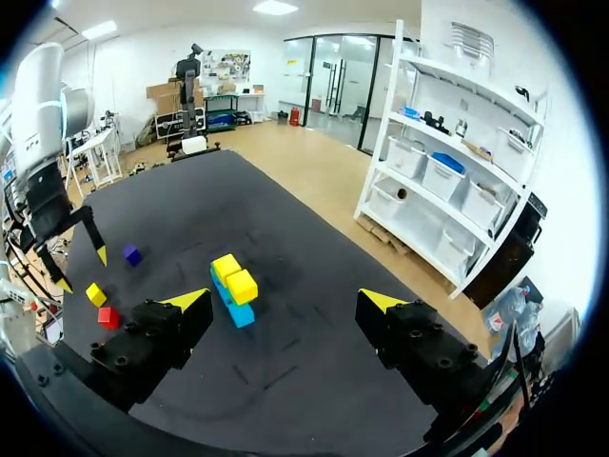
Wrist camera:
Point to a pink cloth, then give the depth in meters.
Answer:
I don't see the pink cloth anywhere in the frame.
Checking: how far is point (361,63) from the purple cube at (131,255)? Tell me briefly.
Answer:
Straight line: 3.73 m.
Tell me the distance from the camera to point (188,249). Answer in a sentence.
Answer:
I'd say 0.38 m.
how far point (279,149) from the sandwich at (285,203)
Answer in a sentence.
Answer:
The camera can't see the sandwich from here.
